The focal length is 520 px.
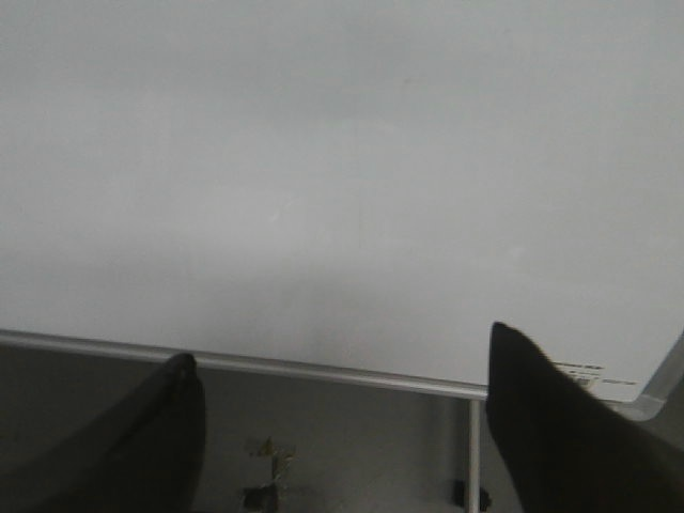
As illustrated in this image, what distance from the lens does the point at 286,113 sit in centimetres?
29.9

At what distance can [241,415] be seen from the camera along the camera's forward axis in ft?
3.56

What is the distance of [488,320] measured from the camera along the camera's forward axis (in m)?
0.39

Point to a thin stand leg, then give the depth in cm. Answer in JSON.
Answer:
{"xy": [472, 450], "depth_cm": 99.2}

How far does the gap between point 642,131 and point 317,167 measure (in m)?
0.18

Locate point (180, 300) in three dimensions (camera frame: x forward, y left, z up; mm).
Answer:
(401, 121, -43)

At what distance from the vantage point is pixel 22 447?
104.3 centimetres

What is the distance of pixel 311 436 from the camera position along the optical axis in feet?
3.54

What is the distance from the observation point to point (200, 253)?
37.0cm

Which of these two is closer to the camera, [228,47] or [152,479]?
[152,479]

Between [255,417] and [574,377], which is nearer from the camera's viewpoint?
[574,377]

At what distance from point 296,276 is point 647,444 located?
31.1cm

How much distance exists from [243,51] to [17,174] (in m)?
0.17

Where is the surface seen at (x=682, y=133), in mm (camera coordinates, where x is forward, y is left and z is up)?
(290, -188, 61)

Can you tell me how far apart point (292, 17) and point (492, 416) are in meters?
0.22

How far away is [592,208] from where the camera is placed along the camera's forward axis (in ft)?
1.06

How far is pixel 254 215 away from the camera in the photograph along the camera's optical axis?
346mm

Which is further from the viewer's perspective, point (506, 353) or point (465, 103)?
point (465, 103)
